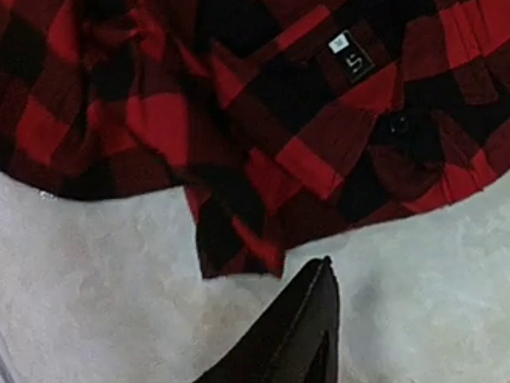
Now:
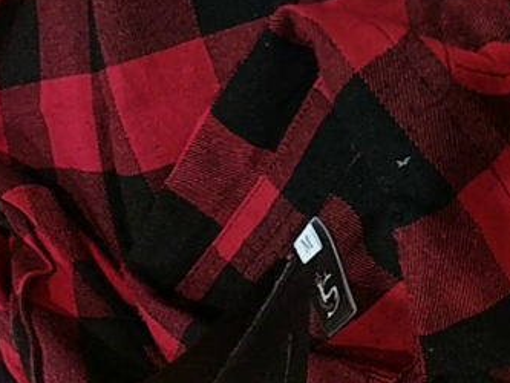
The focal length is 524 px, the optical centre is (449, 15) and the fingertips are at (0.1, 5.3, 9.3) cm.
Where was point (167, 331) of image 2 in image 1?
[237, 77]
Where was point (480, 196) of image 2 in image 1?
[445, 18]
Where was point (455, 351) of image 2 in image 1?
[419, 92]
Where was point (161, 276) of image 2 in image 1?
[234, 51]
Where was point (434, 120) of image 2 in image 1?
out of view
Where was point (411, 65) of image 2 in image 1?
out of view
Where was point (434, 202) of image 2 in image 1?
[428, 11]
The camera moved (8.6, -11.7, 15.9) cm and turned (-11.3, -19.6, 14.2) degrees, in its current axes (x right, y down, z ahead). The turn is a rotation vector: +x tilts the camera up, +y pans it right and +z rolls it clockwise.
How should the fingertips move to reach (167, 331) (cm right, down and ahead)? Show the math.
In image 1: (237, 77)
Lens distortion: too large to triangulate
Depth by eye ≈ 14.3 cm
Right of the camera ≈ -10.0 cm
Down from the camera ≈ 11.2 cm
From the fingertips = (right, down, depth) − fingertips = (-10.0, 11.2, 14.3) − (0.1, 5.3, 9.3) = (-10.1, 5.9, 5.0) cm
Is that point where the fingertips would close? no
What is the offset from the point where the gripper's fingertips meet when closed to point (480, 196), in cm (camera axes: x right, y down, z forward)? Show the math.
In image 1: (445, 18)
Lens distortion: small
Without the rotation = (445, 18) rotated by (11.3, 19.6, -14.2) degrees = (619, -112)
Shift in y = -112 − 196 = -308 px
Pixels from centre = -112 − 15 = -127 px
Depth = (focal length × move down − pixels from centre × move ahead) / shift = (524 × (-11.7) − (-127) × 15.9) / (-308) = (-6130.8 − (-2019.3)) / (-308) = -4111.5 / (-308) = 13.3 cm
Right of the camera ≈ 0.8 cm
Down from the camera ≈ 4.8 cm
From the fingertips = (right, down, depth) − fingertips = (0.8, 4.8, 13.3) − (0.1, 5.3, 9.3) = (0.7, -0.5, 4.0) cm
Is that point where the fingertips would close? no
